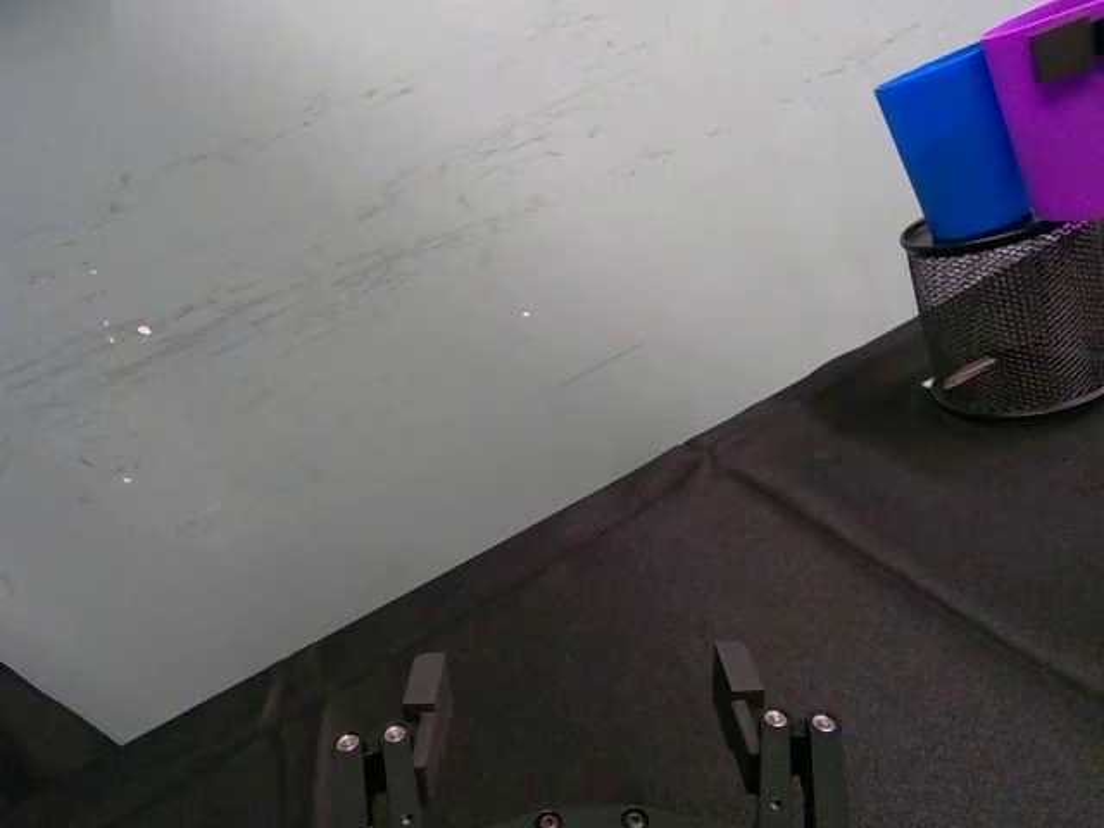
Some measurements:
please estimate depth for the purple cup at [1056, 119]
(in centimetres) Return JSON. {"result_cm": 26.4}
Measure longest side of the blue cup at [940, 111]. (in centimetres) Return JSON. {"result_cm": 8.2}
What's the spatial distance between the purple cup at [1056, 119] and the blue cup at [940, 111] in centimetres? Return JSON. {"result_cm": 4.7}
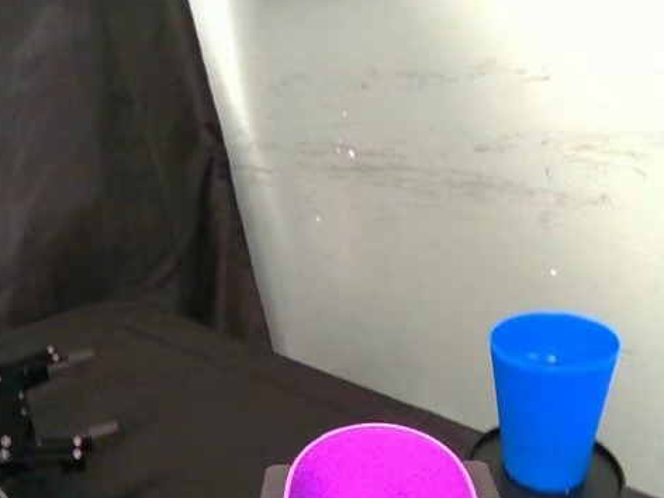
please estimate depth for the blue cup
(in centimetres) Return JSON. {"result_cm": 25.9}
